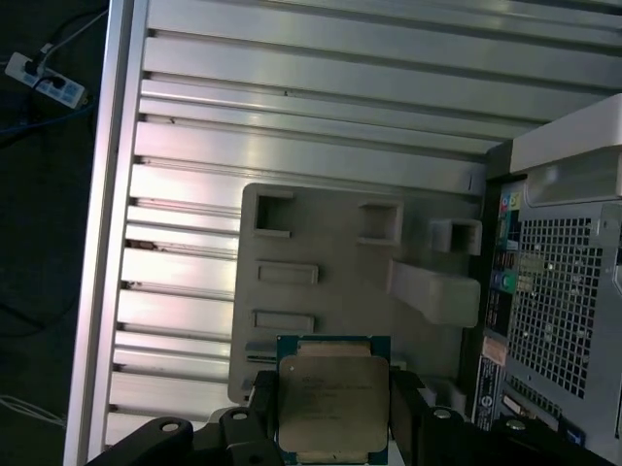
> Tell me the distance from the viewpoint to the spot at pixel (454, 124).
36.6cm
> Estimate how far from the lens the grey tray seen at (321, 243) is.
35.8cm
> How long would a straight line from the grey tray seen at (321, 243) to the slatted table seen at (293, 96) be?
14.2cm
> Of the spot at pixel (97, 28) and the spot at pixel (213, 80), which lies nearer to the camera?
the spot at pixel (213, 80)
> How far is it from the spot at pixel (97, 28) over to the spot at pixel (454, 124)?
121.9cm
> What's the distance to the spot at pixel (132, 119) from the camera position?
35.7cm
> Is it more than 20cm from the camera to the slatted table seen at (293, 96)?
yes
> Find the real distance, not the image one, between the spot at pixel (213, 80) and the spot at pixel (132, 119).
8.4cm
